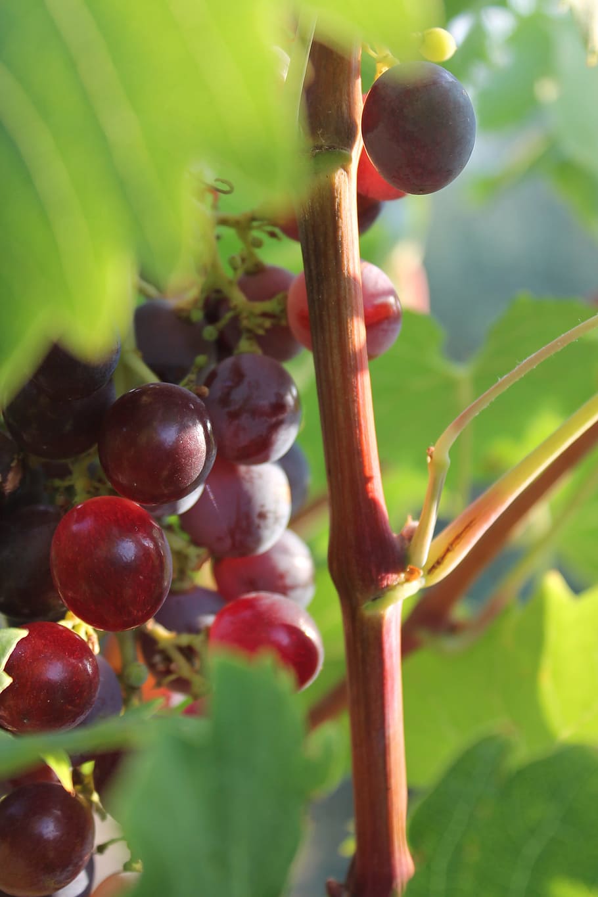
What does the red grape at (418,127) measure across?

17 millimeters

What's the camera depth reading for the red grape at (418,127)?

213 millimeters

